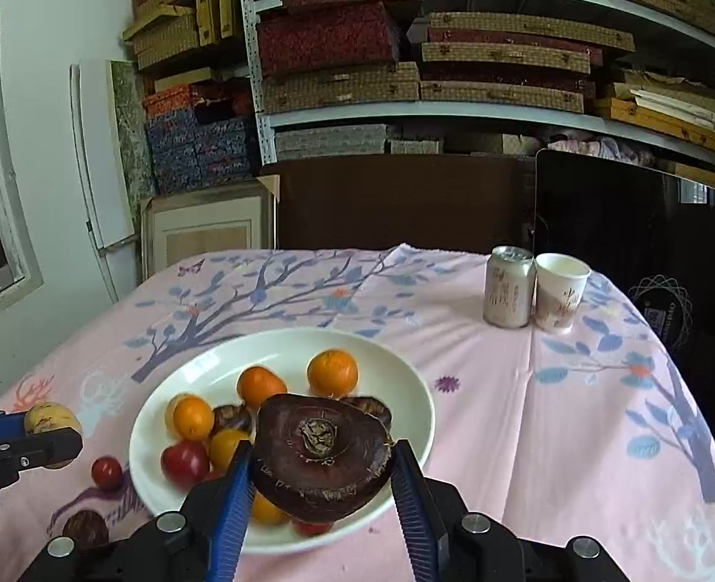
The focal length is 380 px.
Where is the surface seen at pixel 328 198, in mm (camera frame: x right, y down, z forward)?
(-97, -322, 1305)

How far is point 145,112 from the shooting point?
143.5 cm

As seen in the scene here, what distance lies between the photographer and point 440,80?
109.4 centimetres

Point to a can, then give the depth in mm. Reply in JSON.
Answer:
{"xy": [508, 294], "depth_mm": 446}

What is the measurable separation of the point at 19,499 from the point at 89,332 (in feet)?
1.12

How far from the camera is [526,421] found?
1.007ft

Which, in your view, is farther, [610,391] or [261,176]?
[261,176]

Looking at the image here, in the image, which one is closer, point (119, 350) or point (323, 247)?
point (119, 350)

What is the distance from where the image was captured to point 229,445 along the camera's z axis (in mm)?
255

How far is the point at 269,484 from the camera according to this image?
99 mm

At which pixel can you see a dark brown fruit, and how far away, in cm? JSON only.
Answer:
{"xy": [323, 453], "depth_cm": 10.9}

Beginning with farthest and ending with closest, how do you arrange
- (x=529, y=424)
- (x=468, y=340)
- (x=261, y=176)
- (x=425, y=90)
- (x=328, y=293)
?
(x=261, y=176), (x=425, y=90), (x=328, y=293), (x=468, y=340), (x=529, y=424)

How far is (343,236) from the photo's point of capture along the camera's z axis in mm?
1324

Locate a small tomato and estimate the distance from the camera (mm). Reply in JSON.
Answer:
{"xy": [107, 473], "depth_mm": 246}

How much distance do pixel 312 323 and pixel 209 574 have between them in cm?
44.8

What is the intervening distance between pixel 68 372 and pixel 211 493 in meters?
0.49

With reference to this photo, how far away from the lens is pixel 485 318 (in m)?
0.49

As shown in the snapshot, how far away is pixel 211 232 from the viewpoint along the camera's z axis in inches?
54.44

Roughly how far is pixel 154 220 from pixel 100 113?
0.55 m

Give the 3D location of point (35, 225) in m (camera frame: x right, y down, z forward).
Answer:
(-1.154, -0.303, 1.027)
